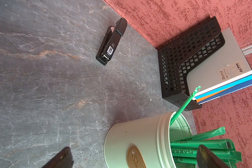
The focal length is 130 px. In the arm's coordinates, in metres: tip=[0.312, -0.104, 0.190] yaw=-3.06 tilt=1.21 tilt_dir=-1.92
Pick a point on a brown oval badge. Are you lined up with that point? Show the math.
Brown oval badge: pixel (137, 161)
Where the gripper would land if it went straight down: (48, 157)
Gap right in the image ≈ 0.107 m
Gap up in the image ≈ -0.006 m
Image right, in the arm's axes = (cos(yaw), sin(yaw)) = (cos(-3.06), sin(-3.06)) = (-0.997, -0.082)
Image up, in the arm's axes = (-sin(yaw), cos(yaw)) = (0.082, -0.997)
Move = gap right × image right + gap up × image up = 0.107 × (-0.997, -0.082) + (-0.006) × (0.082, -0.997) = (-0.107, -0.003) m
New position = tip + move = (0.312, -0.104) + (-0.107, -0.003) = (0.205, -0.107) m
Distance to move = √((-0.107)² + (-0.003)²) = 0.107 m
Lined up (within 0.02 m)? 0.107 ≥ 0.02, so no
